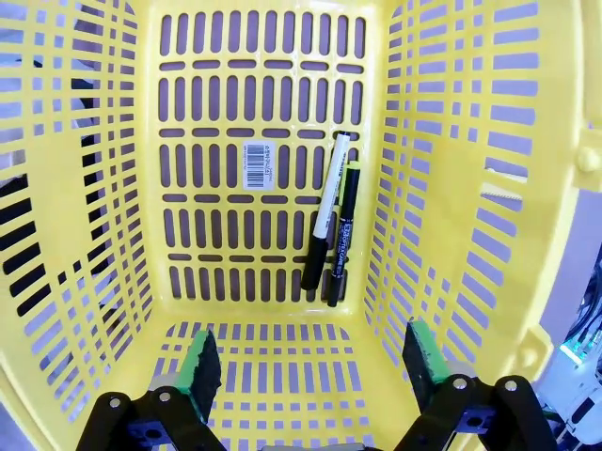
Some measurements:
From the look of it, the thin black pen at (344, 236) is 29 cm from the camera.
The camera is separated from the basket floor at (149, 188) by 27 cm.
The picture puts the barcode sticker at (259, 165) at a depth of 27 cm.
